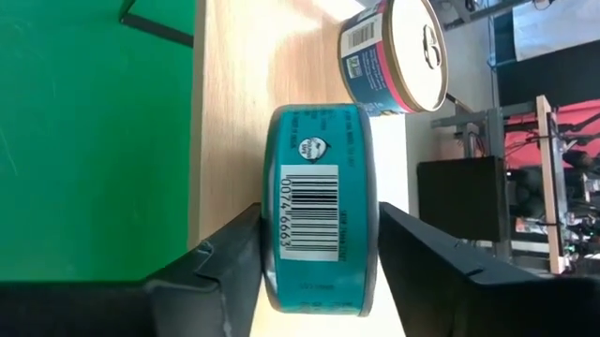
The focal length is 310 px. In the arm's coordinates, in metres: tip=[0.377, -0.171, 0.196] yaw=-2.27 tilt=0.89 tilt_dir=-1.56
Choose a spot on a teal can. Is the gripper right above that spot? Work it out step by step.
Teal can: at (319, 215)
Spot straight below the gripper: (145, 217)
Gap right in the picture ≈ -0.015 m (as if seen from straight overhead; perspective puts the point's pixel right of the landing spot)
Gap up in the picture ≈ 0.001 m
Picture right, in the arm's axes = (cos(yaw), sin(yaw)) = (cos(-2.27), sin(-2.27)) = (-0.644, -0.765)
Picture up, in the arm's axes = (-sin(yaw), cos(yaw)) = (0.765, -0.644)
Move = gap right × picture right + gap up × picture up = -0.015 × (-0.644, -0.765) + 0.001 × (0.765, -0.644) = (0.010, 0.011) m
New position = tip + move = (0.377, -0.171) + (0.010, 0.011) = (0.387, -0.160) m
Distance to move = √(0.010² + 0.011²) = 0.015 m
Lined up (within 0.02 m)? 0.015 < 0.02, so yes
